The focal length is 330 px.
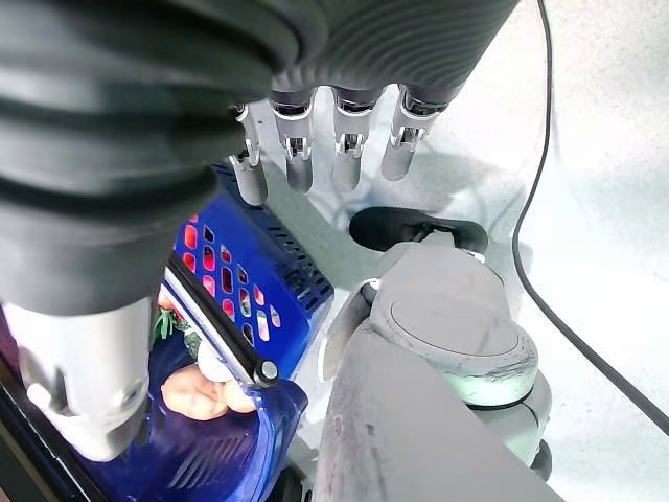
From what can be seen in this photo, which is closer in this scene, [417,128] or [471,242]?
[417,128]

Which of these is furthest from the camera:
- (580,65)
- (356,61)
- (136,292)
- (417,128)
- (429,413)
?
(580,65)

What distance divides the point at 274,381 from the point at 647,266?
57.7 cm

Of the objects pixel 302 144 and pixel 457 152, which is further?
pixel 457 152

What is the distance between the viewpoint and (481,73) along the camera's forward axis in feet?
1.59

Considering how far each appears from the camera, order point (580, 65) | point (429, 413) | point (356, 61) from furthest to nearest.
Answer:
point (580, 65)
point (429, 413)
point (356, 61)

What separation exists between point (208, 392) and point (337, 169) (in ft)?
1.29

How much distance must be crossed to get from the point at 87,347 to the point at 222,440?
0.47m

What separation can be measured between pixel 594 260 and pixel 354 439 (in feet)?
1.88

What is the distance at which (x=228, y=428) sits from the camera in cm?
47.5

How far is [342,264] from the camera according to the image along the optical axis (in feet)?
2.03

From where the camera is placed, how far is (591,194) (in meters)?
0.48

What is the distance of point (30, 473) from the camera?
13.66 inches

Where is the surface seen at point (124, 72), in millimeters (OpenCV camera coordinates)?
(-23, -24, 42)

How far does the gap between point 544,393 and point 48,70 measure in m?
0.20

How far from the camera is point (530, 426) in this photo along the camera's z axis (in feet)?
0.47

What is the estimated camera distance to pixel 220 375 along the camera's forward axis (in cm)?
43.4

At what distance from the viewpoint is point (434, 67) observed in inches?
3.52

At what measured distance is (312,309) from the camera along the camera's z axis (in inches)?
17.50

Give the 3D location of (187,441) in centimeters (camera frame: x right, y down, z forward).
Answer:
(-17.4, 24.4, 47.0)

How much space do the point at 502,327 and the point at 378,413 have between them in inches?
3.75

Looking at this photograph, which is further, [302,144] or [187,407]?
[187,407]

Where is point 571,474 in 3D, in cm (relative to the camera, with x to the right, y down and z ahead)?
(46.6, 37.6, 60.4)
